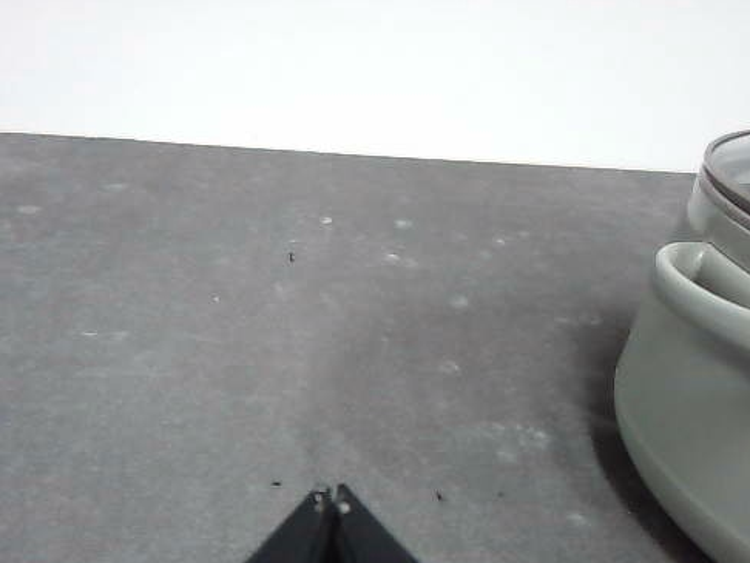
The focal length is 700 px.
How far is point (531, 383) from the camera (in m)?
0.388
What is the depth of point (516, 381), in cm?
38.9
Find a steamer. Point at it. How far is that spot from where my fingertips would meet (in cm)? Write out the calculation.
Where the fingertips would meet: at (330, 507), depth ≈ 13.3 cm
Steamer: at (719, 414), depth ≈ 24.6 cm
Ahead = object depth - fingertip depth = 24.6 - 13.3 = 11.3 cm
Right of the fingertips ≈ 13.6 cm
Down from the fingertips ≈ -1.0 cm
Straight-line distance = √(ahead² + right² + down²) = √(11.3² + 13.6² + (-1.0)²) = 17.7 cm
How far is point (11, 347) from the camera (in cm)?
38.2
